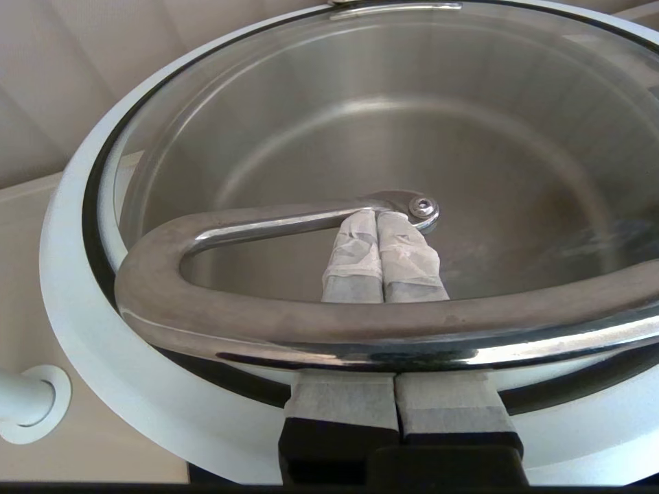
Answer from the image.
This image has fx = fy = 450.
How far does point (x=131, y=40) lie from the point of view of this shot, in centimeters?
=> Point (x=131, y=40) sits about 37 centimeters away.
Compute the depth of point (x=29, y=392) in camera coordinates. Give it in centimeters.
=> I'd estimate 32 centimeters.
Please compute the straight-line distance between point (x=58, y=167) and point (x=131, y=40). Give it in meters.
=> Somewhere around 0.16 meters.
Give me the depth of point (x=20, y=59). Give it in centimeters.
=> Estimated at 36 centimeters.
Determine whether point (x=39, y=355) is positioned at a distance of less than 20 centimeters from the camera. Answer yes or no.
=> no
